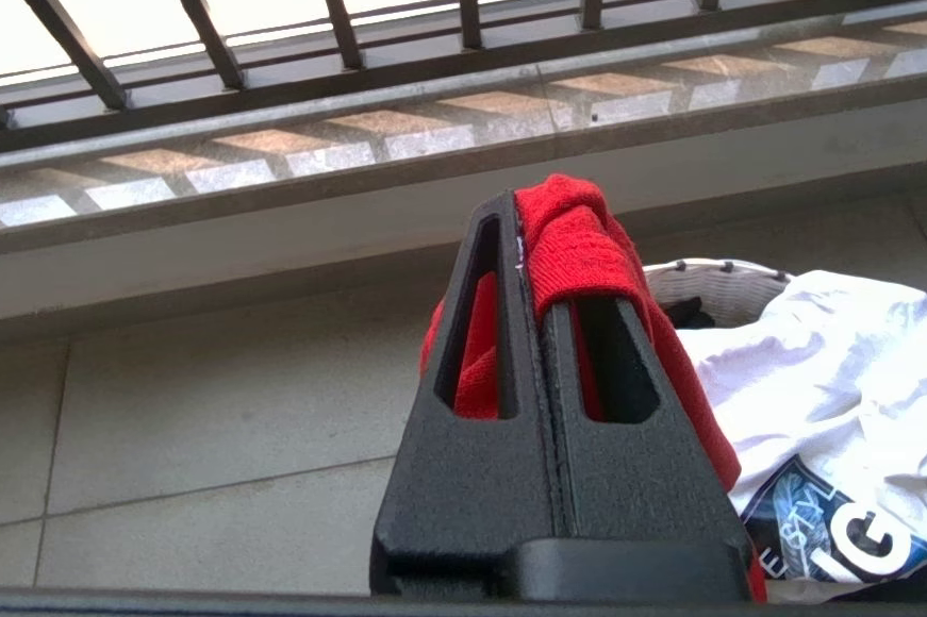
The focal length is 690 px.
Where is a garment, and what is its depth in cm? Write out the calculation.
Pixel: (833, 379)
Edge pixels: (802, 274), (899, 575)
Span in the image = √((899 - 802)² + (575 - 274)²) = 316 px
True span ≈ 22.1 cm
Distance = focal length × true span / span in the image = 690 × 22.1 / 316 = 48.3 cm
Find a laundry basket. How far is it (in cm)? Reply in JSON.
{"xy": [734, 285], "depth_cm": 59.4}
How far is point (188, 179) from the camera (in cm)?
76.7
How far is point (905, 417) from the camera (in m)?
0.486
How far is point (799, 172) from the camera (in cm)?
92.4
